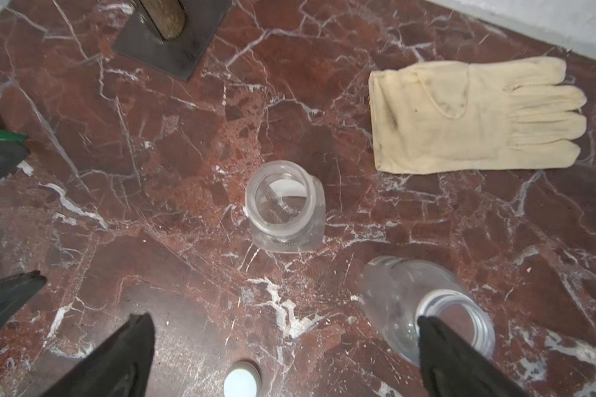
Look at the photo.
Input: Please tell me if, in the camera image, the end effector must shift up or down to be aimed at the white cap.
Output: Down, in the image.
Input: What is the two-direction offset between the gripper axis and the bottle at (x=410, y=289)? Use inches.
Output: You'd move 3.7 in right and 3.1 in down.
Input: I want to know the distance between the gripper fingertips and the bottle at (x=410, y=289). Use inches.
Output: Something like 5.9 in.
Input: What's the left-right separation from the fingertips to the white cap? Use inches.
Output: 1.7 in left, more or less.
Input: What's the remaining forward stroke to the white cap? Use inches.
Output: The white cap: 4.4 in.
